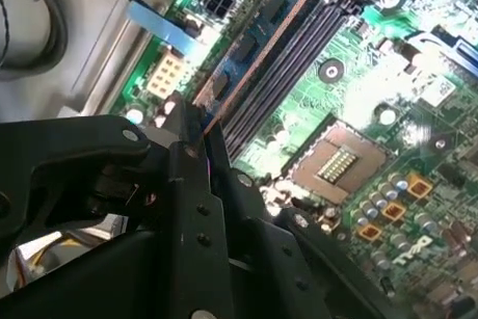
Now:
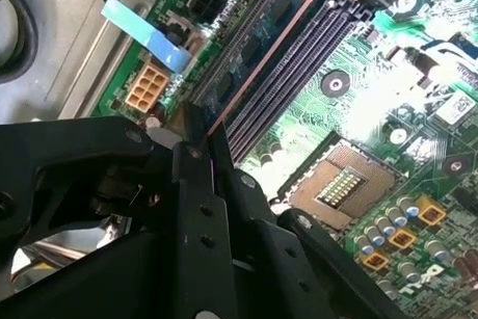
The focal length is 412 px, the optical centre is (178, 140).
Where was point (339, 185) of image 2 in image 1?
[336, 163]
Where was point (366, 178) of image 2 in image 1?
[360, 156]
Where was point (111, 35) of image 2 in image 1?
[132, 31]
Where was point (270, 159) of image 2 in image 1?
[274, 139]
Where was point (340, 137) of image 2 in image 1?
[336, 119]
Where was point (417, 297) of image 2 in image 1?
[409, 267]
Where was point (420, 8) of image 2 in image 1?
[404, 3]
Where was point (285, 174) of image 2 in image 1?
[288, 153]
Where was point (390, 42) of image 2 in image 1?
[378, 33]
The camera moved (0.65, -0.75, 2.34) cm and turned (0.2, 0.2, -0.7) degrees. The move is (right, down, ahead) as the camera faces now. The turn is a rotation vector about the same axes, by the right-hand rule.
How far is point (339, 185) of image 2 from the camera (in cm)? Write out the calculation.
In image 1: (336, 163)
Lens distortion: small
Without the rotation = (336, 163) rotated by (-0.2, -0.2, 0.7) degrees = (334, 166)
Disparity in y = 166 − 185 = -19 px
Pixels from centre = 166 − 140 = 26 px
Depth = (focal length × move down − pixels from centre × move ahead) / disparity = (412 × (-0.75) − 26 × 2.34) / (-19) = (-309 − 60.84) / (-19) = -369.84 / (-19) = 19.5 cm
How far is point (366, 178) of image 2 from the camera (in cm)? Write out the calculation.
In image 1: (360, 156)
Lens distortion: small
Without the rotation = (360, 156) rotated by (-0.2, -0.2, 0.7) degrees = (358, 160)
Disparity in y = 160 − 178 = -18 px
Pixels from centre = 160 − 140 = 20 px
Depth = (focal length × move down − pixels from centre × move ahead) / disparity = (412 × (-0.75) − 20 × 2.34) / (-18) = (-309 − 46.8) / (-18) = -355.8 / (-18) = 19.8 cm
